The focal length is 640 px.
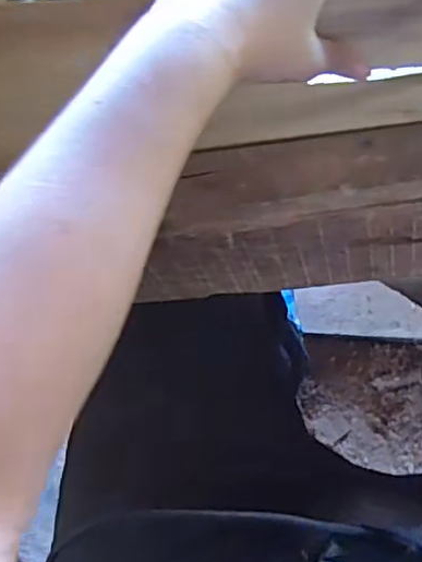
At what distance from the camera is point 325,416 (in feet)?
3.527

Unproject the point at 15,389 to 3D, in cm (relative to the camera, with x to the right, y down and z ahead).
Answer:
(-7.0, 3.8, 24.8)

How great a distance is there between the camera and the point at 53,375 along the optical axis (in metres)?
0.262

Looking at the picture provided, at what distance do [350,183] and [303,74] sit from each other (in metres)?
0.107

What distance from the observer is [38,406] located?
0.849ft

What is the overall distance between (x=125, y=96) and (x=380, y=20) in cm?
18.2

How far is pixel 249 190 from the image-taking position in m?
0.450

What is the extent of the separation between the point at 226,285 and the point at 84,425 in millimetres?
164

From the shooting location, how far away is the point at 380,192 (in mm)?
438

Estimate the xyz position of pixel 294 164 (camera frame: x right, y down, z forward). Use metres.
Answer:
(0.060, -0.084, 0.449)

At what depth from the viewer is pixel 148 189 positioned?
288 mm

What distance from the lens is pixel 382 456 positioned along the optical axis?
1047 mm

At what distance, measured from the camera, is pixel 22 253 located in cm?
25.4

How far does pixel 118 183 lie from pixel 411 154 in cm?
23.9

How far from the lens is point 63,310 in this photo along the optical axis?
26.0 centimetres

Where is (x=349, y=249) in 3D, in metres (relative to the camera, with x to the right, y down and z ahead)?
(0.111, -0.026, 0.504)

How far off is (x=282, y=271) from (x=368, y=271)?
2.82 inches

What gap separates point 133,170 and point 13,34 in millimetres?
166
